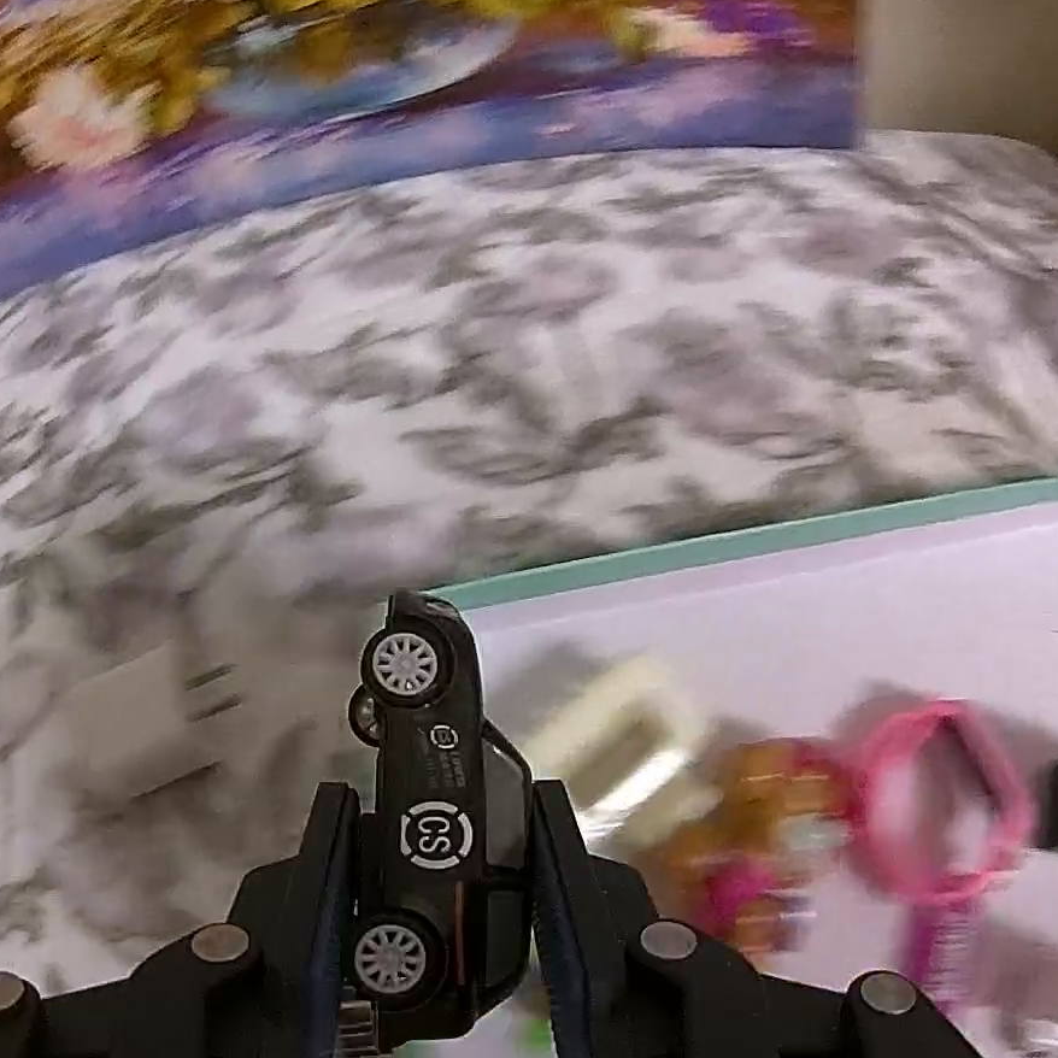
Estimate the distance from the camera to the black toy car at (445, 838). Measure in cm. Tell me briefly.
Approximately 10.1cm.

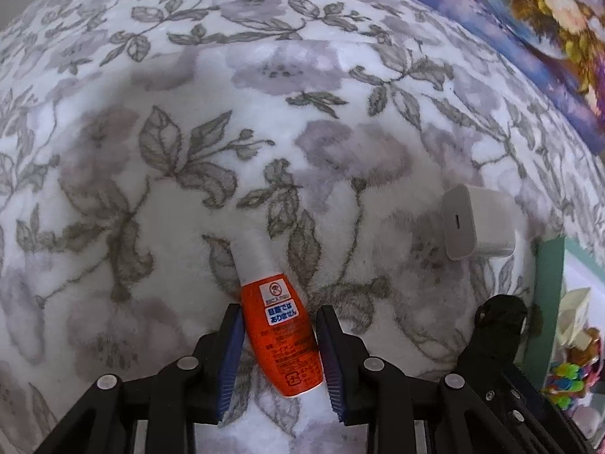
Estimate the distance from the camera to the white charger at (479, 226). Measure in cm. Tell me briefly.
Approximately 11.7cm.

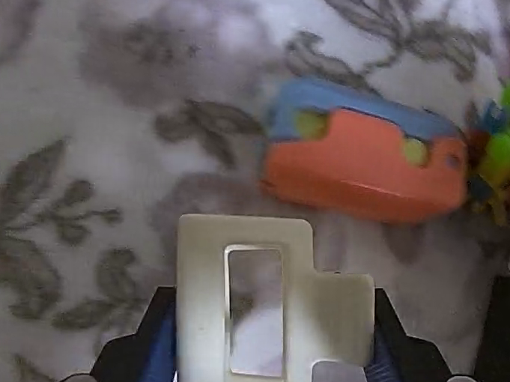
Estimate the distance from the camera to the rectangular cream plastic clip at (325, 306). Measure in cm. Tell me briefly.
Approximately 10.9cm.

